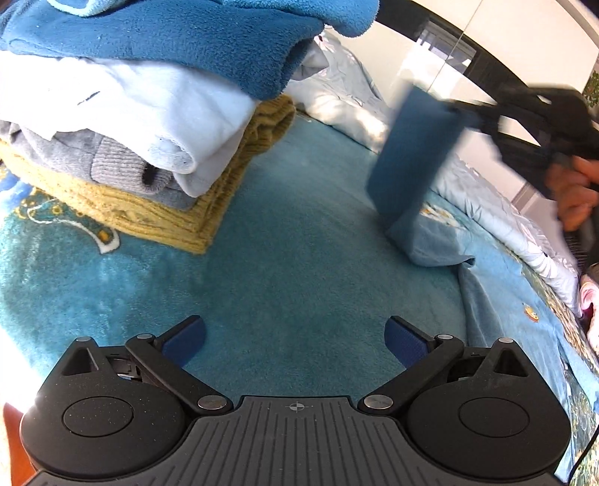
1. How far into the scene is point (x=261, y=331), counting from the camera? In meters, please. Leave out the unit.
0.164
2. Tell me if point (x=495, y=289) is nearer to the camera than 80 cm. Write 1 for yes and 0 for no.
1
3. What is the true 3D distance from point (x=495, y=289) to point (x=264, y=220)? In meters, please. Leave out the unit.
0.394
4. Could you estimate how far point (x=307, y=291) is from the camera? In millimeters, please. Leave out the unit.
205
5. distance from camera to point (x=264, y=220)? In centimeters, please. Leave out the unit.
24.4
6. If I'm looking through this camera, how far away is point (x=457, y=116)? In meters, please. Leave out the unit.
0.191
